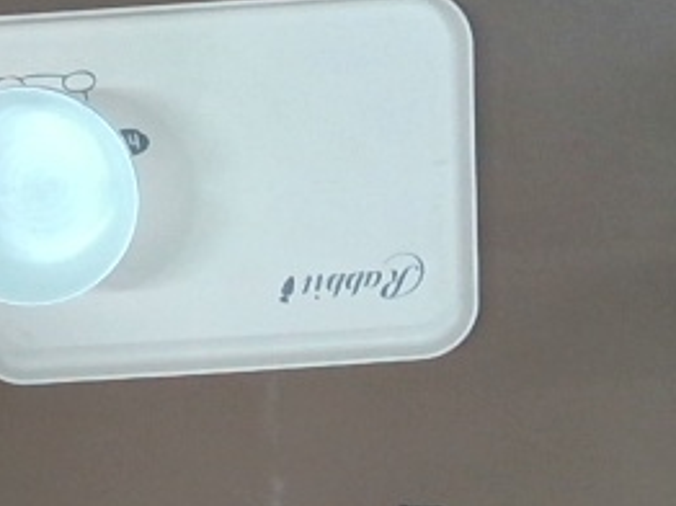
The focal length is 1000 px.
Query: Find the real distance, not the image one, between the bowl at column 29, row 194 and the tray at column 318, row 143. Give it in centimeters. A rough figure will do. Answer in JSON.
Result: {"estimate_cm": 17}
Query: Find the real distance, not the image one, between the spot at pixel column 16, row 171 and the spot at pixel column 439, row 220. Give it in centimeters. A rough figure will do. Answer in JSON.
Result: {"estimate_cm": 25}
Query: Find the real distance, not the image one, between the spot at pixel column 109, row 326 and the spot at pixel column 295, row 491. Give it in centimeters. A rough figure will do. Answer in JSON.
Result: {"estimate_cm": 16}
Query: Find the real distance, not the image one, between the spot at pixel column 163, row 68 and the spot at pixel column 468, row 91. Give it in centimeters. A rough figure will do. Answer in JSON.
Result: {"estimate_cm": 18}
